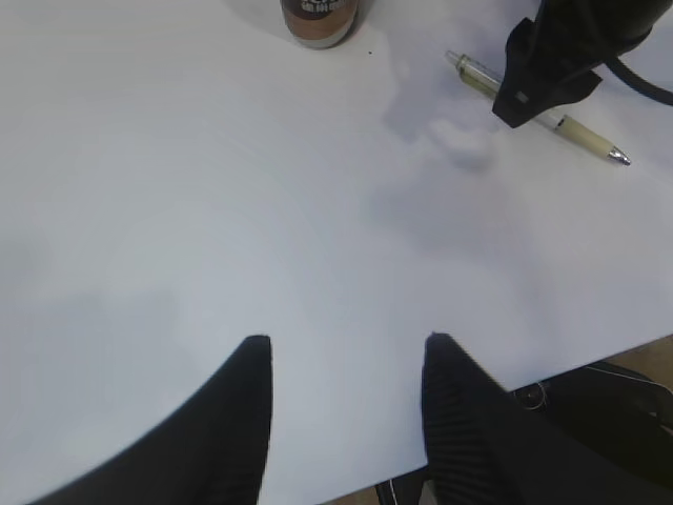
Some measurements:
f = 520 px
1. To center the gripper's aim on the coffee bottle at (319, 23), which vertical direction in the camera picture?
Up
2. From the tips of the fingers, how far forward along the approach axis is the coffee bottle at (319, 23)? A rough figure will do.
0.27 m
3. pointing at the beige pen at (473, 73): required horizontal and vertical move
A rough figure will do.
Right 0.09 m / up 0.05 m
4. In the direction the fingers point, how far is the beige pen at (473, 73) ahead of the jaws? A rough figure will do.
0.29 m
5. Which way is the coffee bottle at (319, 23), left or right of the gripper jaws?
Left
